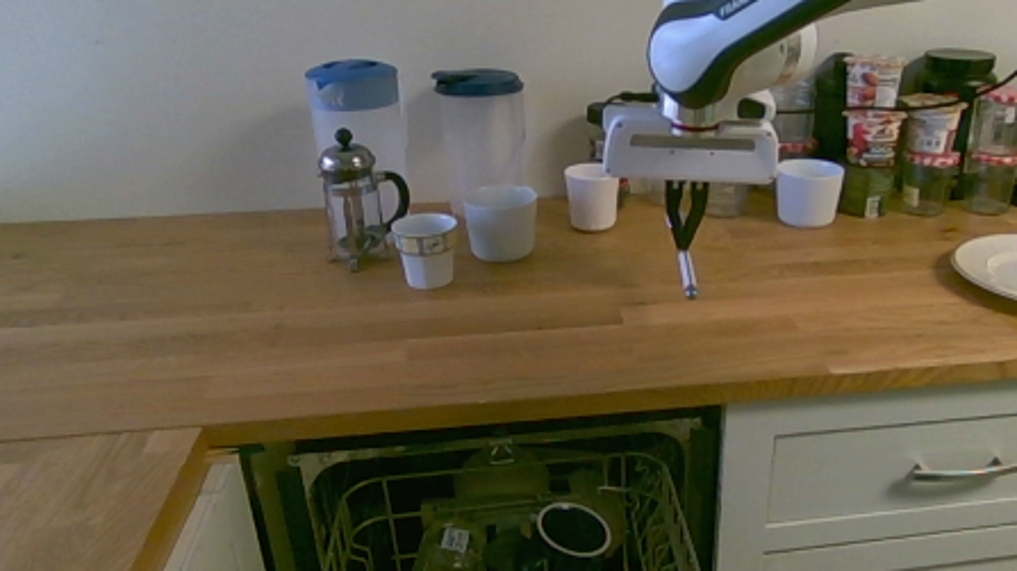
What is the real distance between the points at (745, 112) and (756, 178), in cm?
8.6
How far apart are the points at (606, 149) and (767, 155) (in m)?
0.181
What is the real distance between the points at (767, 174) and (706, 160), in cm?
7.2
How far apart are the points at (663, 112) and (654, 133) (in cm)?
2.9
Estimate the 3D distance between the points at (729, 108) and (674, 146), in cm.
7.9
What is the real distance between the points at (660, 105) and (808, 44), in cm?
17.9
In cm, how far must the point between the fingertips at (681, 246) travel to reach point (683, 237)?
1.2
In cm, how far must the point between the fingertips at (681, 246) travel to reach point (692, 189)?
8.1
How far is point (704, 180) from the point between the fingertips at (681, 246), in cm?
9.4
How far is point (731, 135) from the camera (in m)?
1.009
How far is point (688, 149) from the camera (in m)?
1.019
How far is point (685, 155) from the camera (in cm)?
102.3
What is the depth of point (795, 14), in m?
0.743
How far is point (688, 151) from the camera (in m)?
1.020
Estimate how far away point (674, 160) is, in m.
1.026
